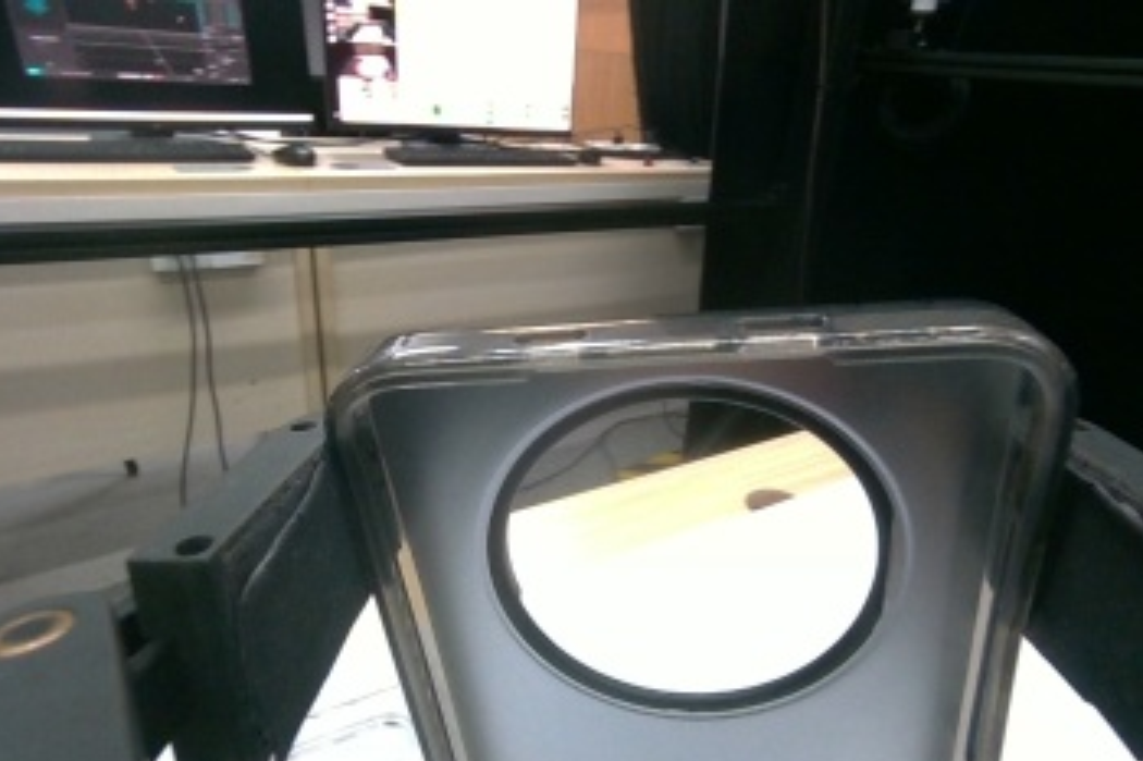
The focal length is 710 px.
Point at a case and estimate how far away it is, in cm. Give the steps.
Position in the image: (925, 387)
Endpoints: (370, 543), (1036, 543)
Size in the image = 1036 - 370 = 666 px
Physical size ≈ 7.4 cm
Distance from the camera = focal length * physical size / size in the image = 710 * 7.4 / 666 = 7.9 cm
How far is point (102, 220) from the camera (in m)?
0.84
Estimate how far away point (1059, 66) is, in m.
1.17
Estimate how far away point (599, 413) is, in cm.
7.7
